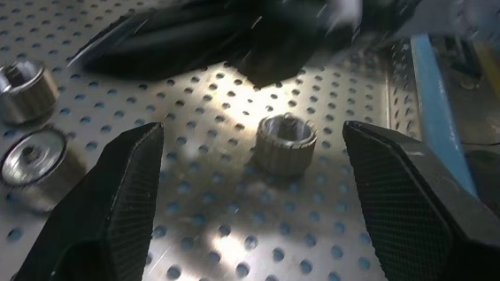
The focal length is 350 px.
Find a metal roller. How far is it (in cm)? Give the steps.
Position in the image: (286, 138)
Edge pixels: (282, 175), (289, 114)
Size in pixels = √((289 - 282)² + (175 - 114)²) = 61 px
Real size ≈ 3.7 cm
Distance from the camera = focal length × real size / size in pixels = 350 × 3.7 / 61 = 21.2 cm
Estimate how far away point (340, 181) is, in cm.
21.1
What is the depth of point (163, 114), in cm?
23.0
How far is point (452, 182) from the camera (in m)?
0.07
